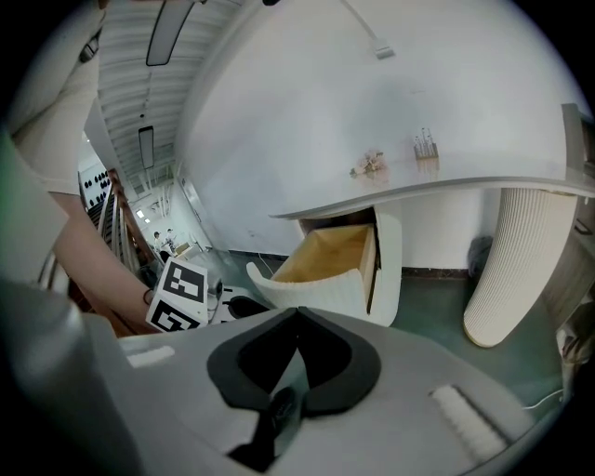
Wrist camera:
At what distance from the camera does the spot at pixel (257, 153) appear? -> 102.9 centimeters
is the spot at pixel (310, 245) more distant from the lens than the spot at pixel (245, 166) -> no
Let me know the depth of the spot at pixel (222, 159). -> 131.3 centimeters
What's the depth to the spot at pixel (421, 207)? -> 59.5 centimeters
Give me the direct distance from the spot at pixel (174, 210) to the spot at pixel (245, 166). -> 559.4 centimeters
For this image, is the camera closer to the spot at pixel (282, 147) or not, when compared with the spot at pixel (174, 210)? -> yes
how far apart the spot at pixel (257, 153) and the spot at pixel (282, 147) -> 26.3 centimeters
